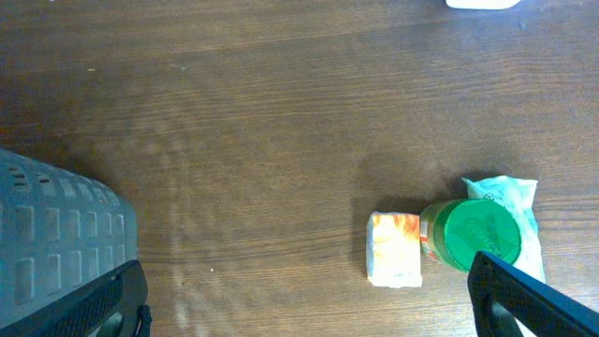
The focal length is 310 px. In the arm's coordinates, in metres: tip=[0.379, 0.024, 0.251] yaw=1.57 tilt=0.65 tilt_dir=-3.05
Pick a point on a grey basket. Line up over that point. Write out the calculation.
Grey basket: at (67, 221)
Going straight down, the gripper lands at: (316, 241)
Offset right in the image ≈ -0.194 m
Offset up in the image ≈ 0.019 m
Image right, in the arm's axes = (cos(yaw), sin(yaw)) = (cos(1.57), sin(1.57)) = (0.001, 1.000)
Image up, in the arm's axes = (-sin(yaw), cos(yaw)) = (-1.000, 0.001)
Move = offset right × image right + offset up × image up = -0.194 × (0.001, 1.000) + 0.019 × (-1.000, 0.001) = (-0.019, -0.194) m
New position = tip + move = (0.379, 0.024) + (-0.019, -0.194) = (0.360, -0.170) m
Length of the move = √((-0.019)² + (-0.194)²) = 0.195 m
Already lined up (within 0.02 m)? 0.195 ≥ 0.02, so no
